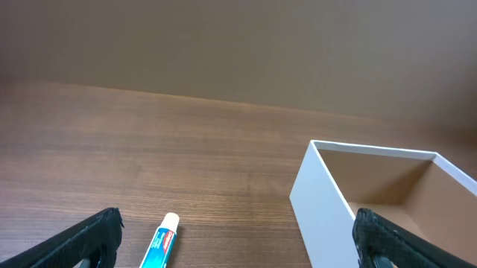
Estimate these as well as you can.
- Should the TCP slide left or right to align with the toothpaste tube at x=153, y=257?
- That's left.
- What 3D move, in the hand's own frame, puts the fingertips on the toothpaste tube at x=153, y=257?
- Shift 8.1 cm to the left, 13.3 cm down and 8.2 cm forward.
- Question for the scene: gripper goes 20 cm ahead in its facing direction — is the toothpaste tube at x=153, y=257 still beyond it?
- no
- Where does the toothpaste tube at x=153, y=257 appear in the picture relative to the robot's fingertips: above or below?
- In the picture, the toothpaste tube at x=153, y=257 is below the robot's fingertips.
